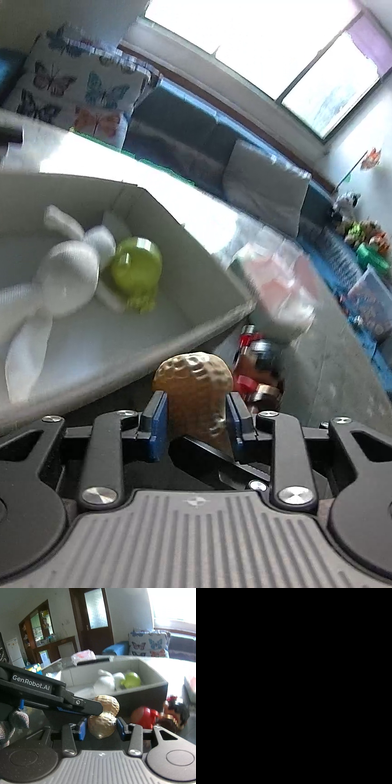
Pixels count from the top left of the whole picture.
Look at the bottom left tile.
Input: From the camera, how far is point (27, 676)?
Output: Roughly 76 mm.
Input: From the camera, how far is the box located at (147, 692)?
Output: Roughly 206 mm.
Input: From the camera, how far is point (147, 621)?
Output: Roughly 1555 mm.
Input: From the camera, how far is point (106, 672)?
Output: Roughly 325 mm.
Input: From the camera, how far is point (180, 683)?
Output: Roughly 303 mm.
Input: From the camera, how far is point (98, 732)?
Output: Roughly 119 mm.
